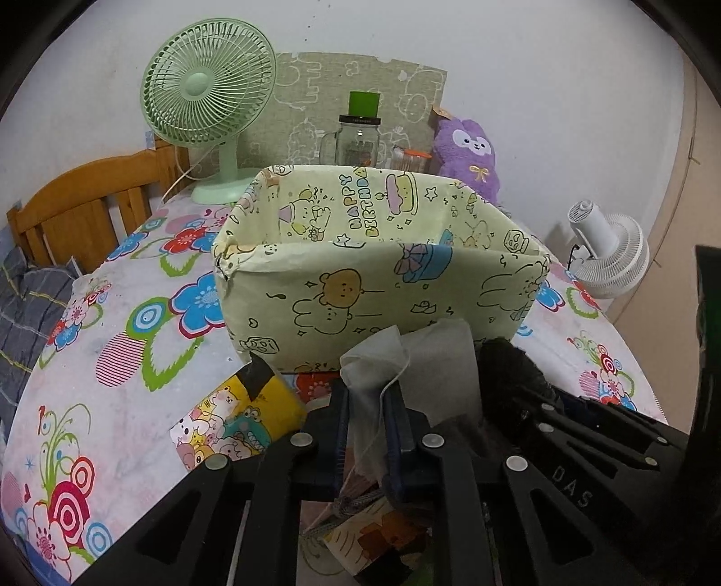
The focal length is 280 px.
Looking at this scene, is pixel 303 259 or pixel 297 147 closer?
pixel 303 259

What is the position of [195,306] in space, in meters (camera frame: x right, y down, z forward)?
(-0.150, -0.008, 0.217)

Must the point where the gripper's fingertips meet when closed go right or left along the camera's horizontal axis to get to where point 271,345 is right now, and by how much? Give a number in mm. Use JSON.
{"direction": "left", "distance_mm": 50}

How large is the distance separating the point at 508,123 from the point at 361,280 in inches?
26.32

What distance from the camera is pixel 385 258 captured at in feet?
0.39

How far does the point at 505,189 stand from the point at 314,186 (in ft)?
1.98

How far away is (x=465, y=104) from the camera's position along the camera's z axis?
45.6 centimetres

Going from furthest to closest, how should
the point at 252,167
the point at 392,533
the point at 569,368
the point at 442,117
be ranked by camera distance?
the point at 252,167 > the point at 442,117 > the point at 569,368 > the point at 392,533

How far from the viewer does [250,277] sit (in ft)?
0.36

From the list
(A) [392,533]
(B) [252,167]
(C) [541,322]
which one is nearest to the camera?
(A) [392,533]

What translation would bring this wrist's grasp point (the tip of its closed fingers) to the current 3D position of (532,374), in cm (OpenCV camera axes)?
(9.6, -0.1, 0.4)

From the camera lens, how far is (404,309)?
0.15 m

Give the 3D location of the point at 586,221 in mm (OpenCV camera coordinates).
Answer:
(562, -236, 499)

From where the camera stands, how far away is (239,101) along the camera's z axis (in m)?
0.27

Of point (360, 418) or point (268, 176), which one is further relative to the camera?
point (268, 176)

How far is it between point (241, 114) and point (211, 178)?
19.3 centimetres

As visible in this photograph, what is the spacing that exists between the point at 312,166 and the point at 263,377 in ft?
0.61

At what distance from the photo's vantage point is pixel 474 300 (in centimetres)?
15.1

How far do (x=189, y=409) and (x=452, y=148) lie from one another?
56.8 cm

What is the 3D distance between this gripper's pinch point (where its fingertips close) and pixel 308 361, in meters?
0.05

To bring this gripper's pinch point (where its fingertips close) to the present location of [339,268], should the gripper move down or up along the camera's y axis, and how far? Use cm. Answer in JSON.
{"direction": "up", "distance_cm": 5.4}

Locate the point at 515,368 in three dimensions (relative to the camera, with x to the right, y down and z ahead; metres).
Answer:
(0.087, 0.031, 0.139)

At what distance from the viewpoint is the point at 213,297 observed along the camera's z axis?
0.23 metres

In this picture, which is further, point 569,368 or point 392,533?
point 569,368

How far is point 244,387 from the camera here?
126 mm

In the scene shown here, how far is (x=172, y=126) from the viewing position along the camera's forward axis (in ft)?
0.85

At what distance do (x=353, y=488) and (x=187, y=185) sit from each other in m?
0.66
